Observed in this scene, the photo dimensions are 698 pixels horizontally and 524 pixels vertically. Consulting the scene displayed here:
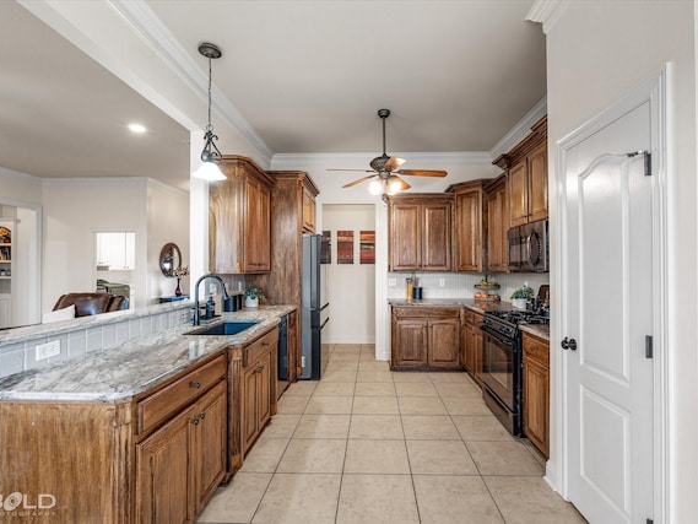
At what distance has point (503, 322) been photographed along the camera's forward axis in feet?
9.17

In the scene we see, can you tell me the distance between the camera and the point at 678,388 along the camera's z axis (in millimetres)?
1182

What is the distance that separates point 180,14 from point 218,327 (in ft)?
7.30

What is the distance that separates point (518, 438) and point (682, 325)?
188cm

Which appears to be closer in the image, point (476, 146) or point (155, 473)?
point (155, 473)

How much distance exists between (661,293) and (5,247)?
8328mm

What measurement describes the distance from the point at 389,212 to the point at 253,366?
116 inches

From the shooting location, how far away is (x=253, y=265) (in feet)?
11.5

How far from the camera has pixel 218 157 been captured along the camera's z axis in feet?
8.73

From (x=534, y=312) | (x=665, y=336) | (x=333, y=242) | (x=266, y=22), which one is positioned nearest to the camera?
(x=665, y=336)

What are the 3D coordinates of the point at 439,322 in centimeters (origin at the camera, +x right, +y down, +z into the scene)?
(118, 77, 432)

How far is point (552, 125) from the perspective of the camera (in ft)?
6.85

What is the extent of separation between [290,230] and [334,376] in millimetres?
1884

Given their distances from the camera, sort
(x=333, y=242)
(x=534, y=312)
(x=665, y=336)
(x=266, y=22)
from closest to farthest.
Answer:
(x=665, y=336), (x=266, y=22), (x=534, y=312), (x=333, y=242)

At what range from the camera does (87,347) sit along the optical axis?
6.06ft

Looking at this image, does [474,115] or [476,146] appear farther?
[476,146]

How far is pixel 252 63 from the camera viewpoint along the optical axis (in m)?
2.74

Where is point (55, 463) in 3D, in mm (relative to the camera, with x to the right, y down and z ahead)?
(-1028, 708, 1245)

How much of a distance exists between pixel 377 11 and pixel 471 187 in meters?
2.70

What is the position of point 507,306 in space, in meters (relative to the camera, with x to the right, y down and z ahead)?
(1.93, 0.54, 4.03)

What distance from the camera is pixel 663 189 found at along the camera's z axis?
4.03 ft

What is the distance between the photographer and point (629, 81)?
1404mm

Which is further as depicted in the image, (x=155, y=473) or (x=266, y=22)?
(x=266, y=22)
